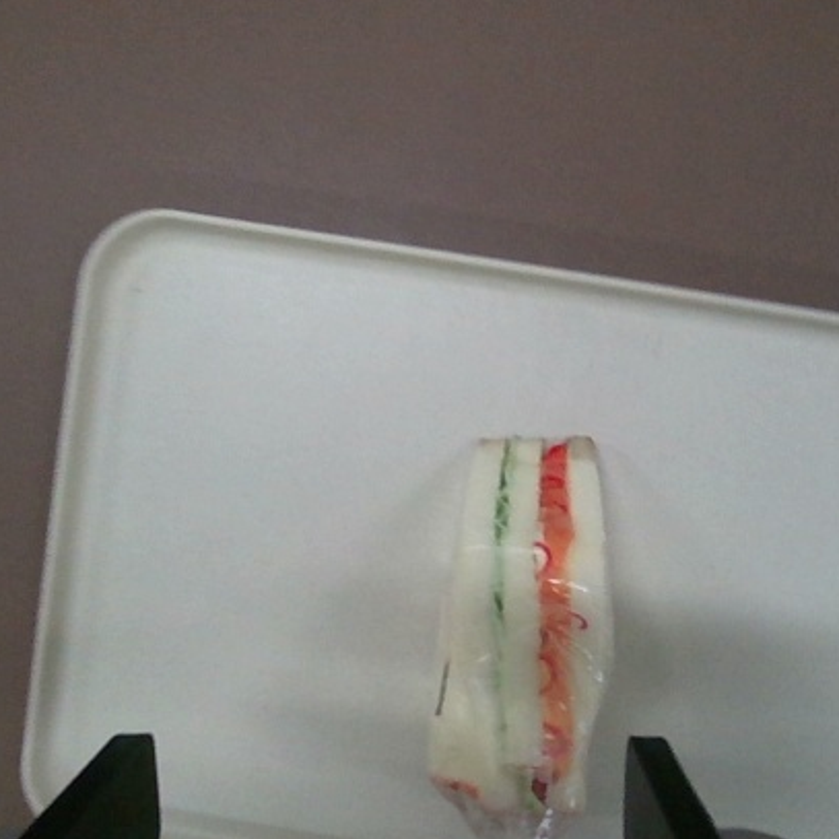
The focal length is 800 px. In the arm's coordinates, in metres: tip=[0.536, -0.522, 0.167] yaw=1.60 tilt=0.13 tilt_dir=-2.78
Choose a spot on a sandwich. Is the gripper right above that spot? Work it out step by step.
Sandwich: pixel (524, 627)
Going straight down, the gripper lands at: (442, 602)
Gap right in the picture: about 0.030 m
Gap up in the picture: about 0.003 m
Picture right, in the arm's axes = (cos(yaw), sin(yaw)) = (cos(1.60), sin(1.60)) = (-0.029, 1.000)
Picture up, in the arm's axes = (-sin(yaw), cos(yaw)) = (-1.000, -0.029)
Move = gap right * picture right + gap up * picture up = 0.030 * (-0.029, 1.000) + 0.003 * (-1.000, -0.029) = (-0.004, 0.030) m
Goal = tip + move = (0.536, -0.522) + (-0.004, 0.030) = (0.532, -0.492) m
Distance to move = sqrt((-0.004)^2 + 0.030^2) = 0.030 m
Lined up (within 0.02 m)? 0.030 >= 0.02, so no
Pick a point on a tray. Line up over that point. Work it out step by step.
Tray: pixel (248, 504)
Going straight down, the gripper lands at: (442, 602)
Gap right in the picture: about -0.079 m
Gap up in the picture: about 0.041 m
Picture right, in the arm's axes = (cos(yaw), sin(yaw)) = (cos(1.60), sin(1.60)) = (-0.029, 1.000)
Picture up, in the arm's axes = (-sin(yaw), cos(yaw)) = (-1.000, -0.029)
Move = gap right * picture right + gap up * picture up = -0.079 * (-0.029, 1.000) + 0.041 * (-1.000, -0.029) = (-0.039, -0.080) m
Goal = tip + move = (0.536, -0.522) + (-0.039, -0.080) = (0.497, -0.602) m
Distance to move = sqrt((-0.039)^2 + (-0.080)^2) = 0.089 m
Lined up already (within 0.02 m)? 0.089 >= 0.02, so no
